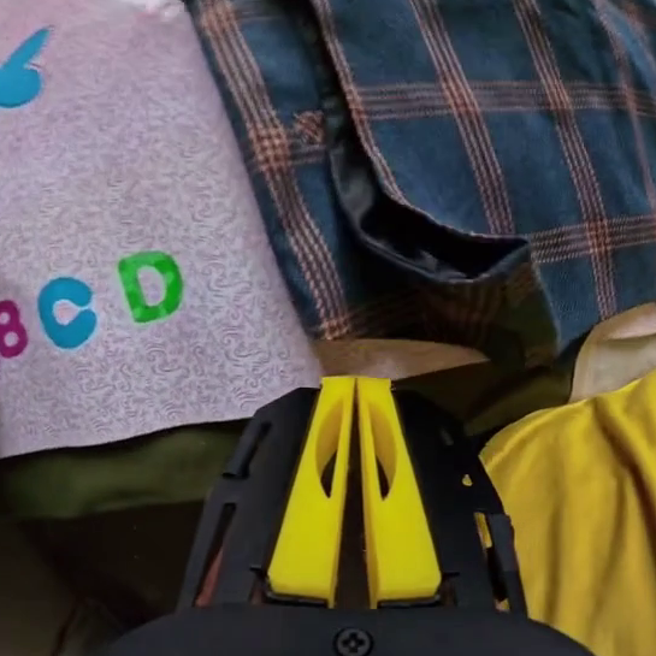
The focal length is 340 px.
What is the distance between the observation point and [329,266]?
15.9 cm

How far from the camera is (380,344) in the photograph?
179mm

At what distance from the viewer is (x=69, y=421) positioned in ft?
0.57

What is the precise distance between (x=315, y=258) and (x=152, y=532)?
0.22 meters

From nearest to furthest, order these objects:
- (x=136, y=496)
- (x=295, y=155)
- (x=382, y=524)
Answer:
(x=382, y=524) → (x=295, y=155) → (x=136, y=496)

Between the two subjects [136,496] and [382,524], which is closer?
[382,524]

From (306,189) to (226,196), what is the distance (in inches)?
1.67

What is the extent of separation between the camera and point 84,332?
0.17 metres

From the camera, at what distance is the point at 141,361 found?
17.7cm

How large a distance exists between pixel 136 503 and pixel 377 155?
26.3 centimetres

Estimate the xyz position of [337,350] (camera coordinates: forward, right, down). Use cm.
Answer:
(17.9, 0.5, 1.2)

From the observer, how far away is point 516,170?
0.552ft

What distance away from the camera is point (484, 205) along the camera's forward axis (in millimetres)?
171

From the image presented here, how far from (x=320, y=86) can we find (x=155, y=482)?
250 mm

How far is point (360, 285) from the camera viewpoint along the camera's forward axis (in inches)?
6.35

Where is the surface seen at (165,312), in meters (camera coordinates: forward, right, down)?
(0.175, -0.089, -0.011)

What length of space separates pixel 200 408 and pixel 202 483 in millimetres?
57

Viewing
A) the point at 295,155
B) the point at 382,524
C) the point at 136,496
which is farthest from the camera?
the point at 136,496

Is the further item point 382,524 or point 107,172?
point 107,172

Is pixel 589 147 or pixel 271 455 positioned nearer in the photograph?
pixel 271 455

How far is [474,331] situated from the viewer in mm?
165

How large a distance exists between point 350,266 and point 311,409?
82mm

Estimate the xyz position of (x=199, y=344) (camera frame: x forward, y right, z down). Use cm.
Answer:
(17.5, -6.9, 0.7)
